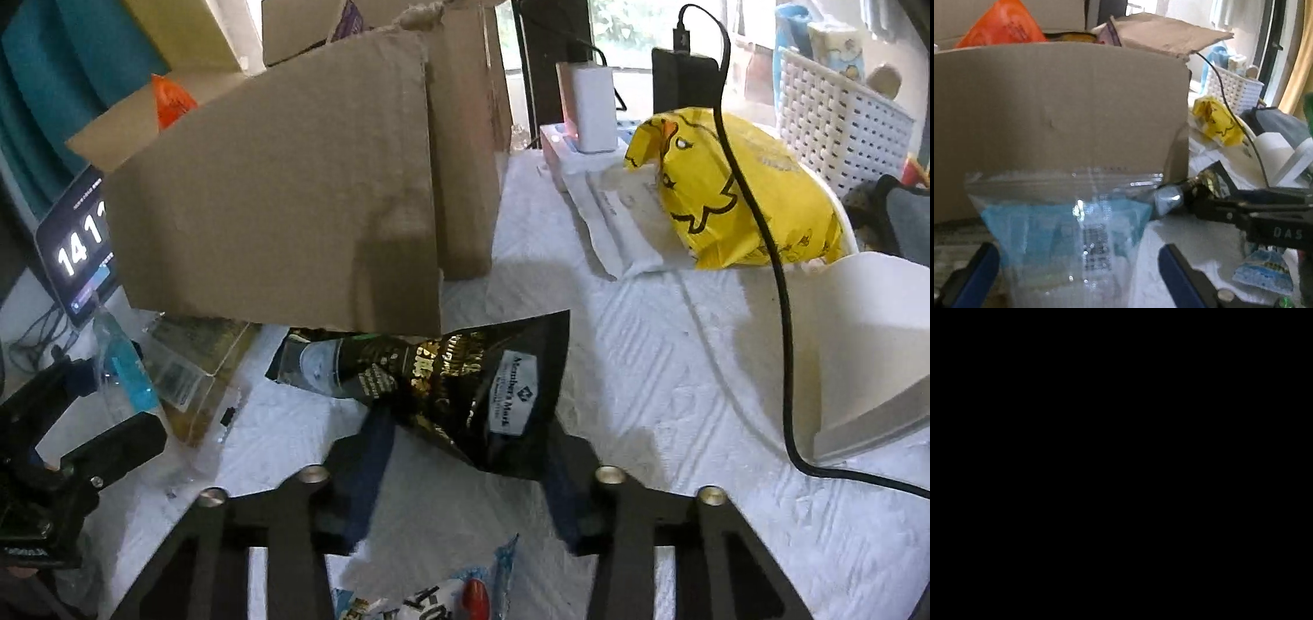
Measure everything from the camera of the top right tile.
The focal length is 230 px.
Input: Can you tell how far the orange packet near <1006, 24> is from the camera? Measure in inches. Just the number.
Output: 4.8
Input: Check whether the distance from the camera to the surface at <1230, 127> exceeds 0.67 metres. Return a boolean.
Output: False
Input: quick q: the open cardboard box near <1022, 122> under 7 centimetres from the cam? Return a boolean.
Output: False
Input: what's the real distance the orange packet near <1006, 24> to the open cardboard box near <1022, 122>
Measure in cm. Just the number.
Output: 7.0
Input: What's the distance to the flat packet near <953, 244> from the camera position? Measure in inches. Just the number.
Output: 4.1
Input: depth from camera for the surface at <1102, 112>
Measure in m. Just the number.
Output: 0.159
